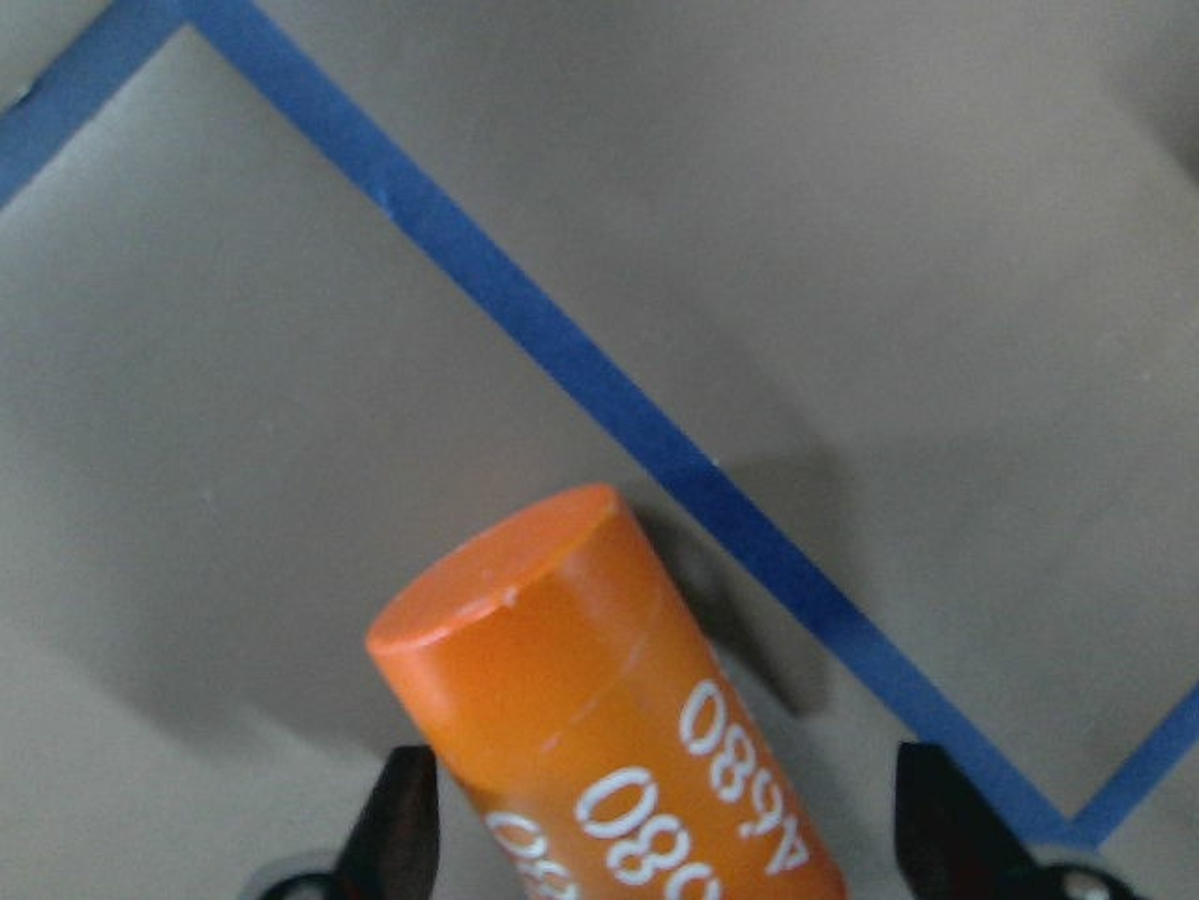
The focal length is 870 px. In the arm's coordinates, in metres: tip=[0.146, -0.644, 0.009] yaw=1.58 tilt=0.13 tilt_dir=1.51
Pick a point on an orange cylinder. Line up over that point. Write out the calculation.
Orange cylinder: pixel (600, 749)
Spot straight below the gripper: (671, 765)
Error right in the image ≈ -0.018 m
Error up in the image ≈ 0.021 m
Image right, in the arm's axes = (cos(yaw), sin(yaw)) = (cos(1.58), sin(1.58)) = (-0.009, 1.000)
Image up, in the arm's axes = (-sin(yaw), cos(yaw)) = (-1.000, -0.009)
Move = error right × image right + error up × image up = -0.018 × (-0.009, 1.000) + 0.021 × (-1.000, -0.009) = (-0.021, -0.018) m
Target = tip + move = (0.146, -0.644) + (-0.021, -0.018) = (0.125, -0.662) m
Length of the move = √((-0.021)² + (-0.018)²) = 0.028 m
Lined up to begin with (within 0.02 m)? 0.028 ≥ 0.02, so no
